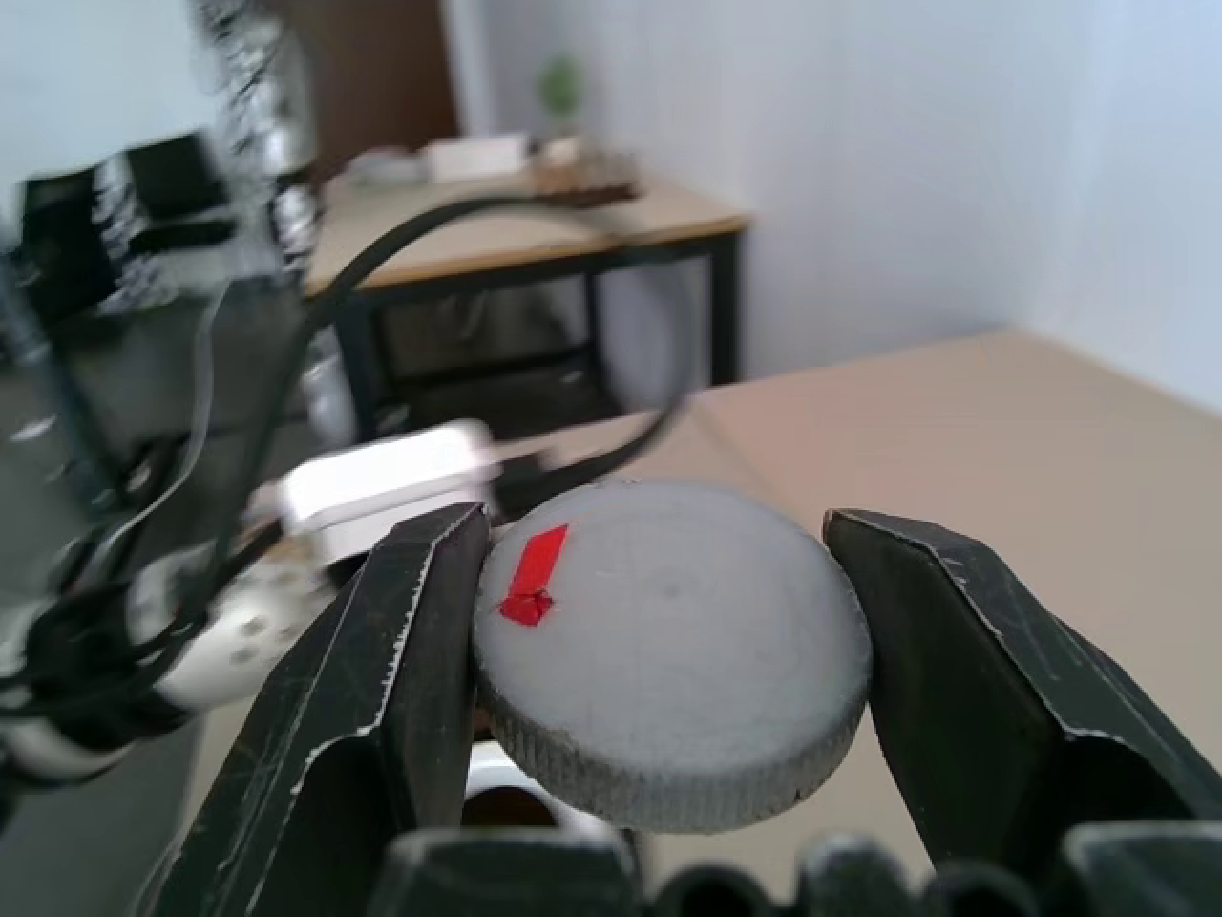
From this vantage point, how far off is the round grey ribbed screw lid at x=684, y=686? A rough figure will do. 8cm
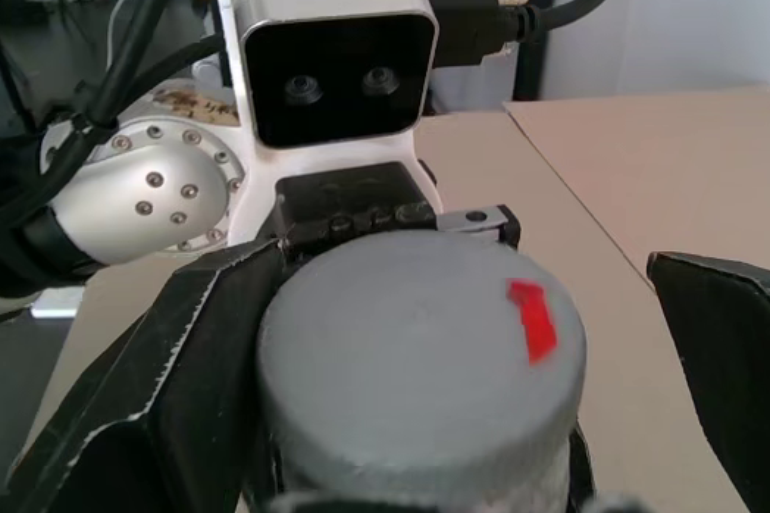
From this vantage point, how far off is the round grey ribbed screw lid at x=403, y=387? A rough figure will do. 7cm
